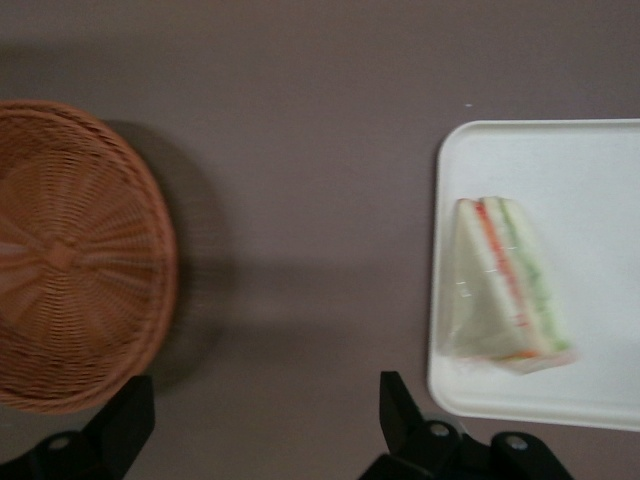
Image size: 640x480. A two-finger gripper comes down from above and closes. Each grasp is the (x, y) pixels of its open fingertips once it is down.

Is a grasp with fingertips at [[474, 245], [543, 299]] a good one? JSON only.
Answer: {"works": false, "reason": "slips"}

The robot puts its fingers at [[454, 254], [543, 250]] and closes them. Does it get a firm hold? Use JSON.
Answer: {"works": false, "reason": "slips"}

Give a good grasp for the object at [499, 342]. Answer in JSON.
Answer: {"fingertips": [[468, 293], [553, 286]]}

